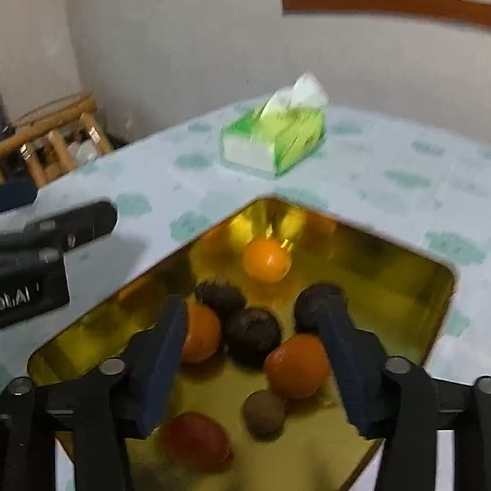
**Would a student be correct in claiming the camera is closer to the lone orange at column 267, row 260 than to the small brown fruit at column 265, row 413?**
no

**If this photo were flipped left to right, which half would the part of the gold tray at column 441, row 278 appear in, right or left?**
left

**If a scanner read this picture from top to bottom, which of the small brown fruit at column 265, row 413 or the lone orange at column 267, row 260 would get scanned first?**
the lone orange

